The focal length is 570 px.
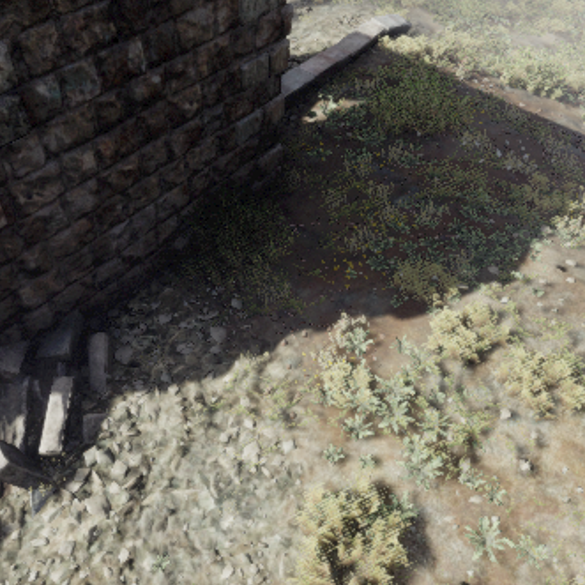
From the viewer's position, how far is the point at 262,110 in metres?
7.76

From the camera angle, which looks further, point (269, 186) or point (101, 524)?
point (269, 186)

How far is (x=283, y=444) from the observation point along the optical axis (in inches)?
233

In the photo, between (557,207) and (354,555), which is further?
(557,207)

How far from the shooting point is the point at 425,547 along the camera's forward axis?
500 cm

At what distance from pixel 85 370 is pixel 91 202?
6.60ft

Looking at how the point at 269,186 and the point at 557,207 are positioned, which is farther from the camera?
the point at 269,186

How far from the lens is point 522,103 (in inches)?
427

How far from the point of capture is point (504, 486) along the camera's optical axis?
5.24 metres

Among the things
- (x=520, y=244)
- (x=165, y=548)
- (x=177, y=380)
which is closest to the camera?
(x=165, y=548)

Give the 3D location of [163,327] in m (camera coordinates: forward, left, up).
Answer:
(7.25, 1.67, -0.45)

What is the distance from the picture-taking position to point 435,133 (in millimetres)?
9413

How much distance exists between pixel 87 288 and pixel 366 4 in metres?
11.1

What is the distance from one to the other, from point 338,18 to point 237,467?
11101 mm

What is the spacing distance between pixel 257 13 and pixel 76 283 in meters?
3.81

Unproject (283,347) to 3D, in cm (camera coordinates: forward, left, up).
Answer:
(683, 12, -65)

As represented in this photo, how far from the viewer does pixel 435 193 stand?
26.5ft

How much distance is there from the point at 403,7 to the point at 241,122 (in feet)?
29.9

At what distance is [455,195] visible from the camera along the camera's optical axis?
317 inches

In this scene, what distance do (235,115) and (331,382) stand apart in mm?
3711

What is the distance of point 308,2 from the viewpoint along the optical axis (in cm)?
1425

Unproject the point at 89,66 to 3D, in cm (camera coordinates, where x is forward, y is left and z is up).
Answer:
(517, 189, 210)

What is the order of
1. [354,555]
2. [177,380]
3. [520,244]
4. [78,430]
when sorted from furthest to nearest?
[520,244], [177,380], [78,430], [354,555]
